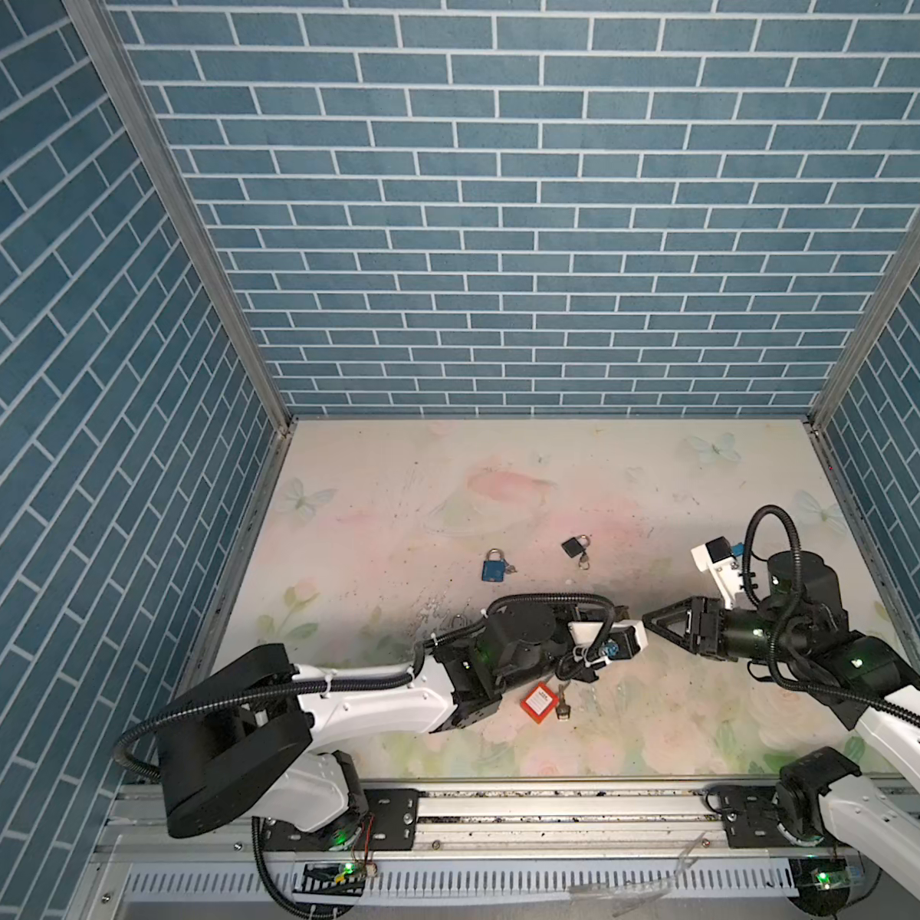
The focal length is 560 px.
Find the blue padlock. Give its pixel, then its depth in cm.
(493, 568), 98.6 cm
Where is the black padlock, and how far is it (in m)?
(573, 547), 1.019 m
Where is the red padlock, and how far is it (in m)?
(540, 702), 0.838 m
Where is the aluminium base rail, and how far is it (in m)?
(691, 849), 0.732 m
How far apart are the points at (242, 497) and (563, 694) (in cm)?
72.7
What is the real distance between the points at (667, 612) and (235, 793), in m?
0.48
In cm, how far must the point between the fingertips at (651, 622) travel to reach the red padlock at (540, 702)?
22.8
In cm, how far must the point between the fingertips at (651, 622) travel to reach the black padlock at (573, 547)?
29.8
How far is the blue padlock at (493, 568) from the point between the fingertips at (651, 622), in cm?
33.4
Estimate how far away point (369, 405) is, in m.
1.25
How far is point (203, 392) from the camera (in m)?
0.98
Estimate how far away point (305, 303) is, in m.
1.05
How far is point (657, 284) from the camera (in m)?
1.02
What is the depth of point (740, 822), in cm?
74.9
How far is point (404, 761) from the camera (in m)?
0.80
